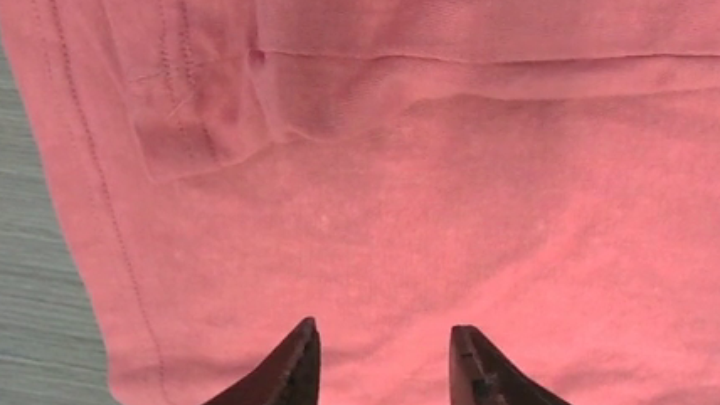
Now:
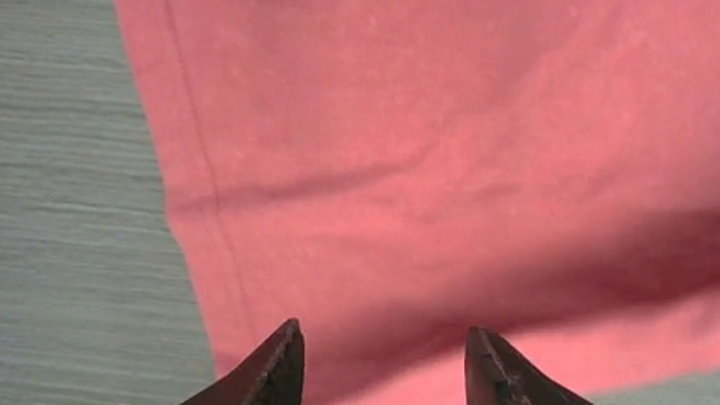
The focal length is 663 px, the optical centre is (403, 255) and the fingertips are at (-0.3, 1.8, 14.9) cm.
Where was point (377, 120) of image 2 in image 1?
[329, 310]
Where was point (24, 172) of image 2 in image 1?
out of view
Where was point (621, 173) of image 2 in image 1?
[588, 377]
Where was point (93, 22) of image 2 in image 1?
[26, 194]
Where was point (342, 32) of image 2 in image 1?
[291, 227]
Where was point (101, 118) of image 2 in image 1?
[40, 282]
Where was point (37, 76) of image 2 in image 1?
out of view
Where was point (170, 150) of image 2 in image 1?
[112, 321]
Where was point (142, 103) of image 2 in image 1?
[81, 275]
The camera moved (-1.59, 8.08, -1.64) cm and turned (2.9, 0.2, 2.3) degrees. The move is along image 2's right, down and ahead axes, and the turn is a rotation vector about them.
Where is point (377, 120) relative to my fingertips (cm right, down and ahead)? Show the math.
Same point in image 1: (329, 310)
Lens distortion: small
Corrected for the turn = (329, 310) rotated by (-2.9, -0.2, -2.3) degrees = (329, 347)
Shift in y = 347 - 120 = 227 px
Pixels from centre = 347 - 255 = 92 px
Depth = (focal length × move down - pixels from centre × move ahead) / shift = (663 × 8.08 - 92 × (-1.64)) / 227 = (5357.04 - (-150.88)) / 227 = 5507.92 / 227 = 24.3 cm
Right of the camera = (x - centre x) × depth / focal length = (377 - 403) × 24.3 / 663 = -1.0 cm
Down from the camera = (y - centre y) × depth / focal length = (120 - 255) × 24.3 / 663 = -4.9 cm
From the fingertips = (right, down, depth) - fingertips = (-1.0, -4.9, 24.3) - (-0.3, 1.8, 14.9) = (-0.7, -6.7, 9.4) cm
Between the fingers? no
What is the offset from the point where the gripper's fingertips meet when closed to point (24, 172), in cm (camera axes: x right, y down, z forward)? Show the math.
Same point in image 1: out of view, so can't triangulate
Depth by eye ≈ 26.8 cm
Right of the camera ≈ -15.5 cm
Down from the camera ≈ -3.4 cm
From the fingertips = (right, down, depth) - fingertips = (-15.5, -3.4, 26.8) - (-0.3, 1.8, 14.9) = (-15.2, -5.2, 11.9) cm
Between the fingers? no
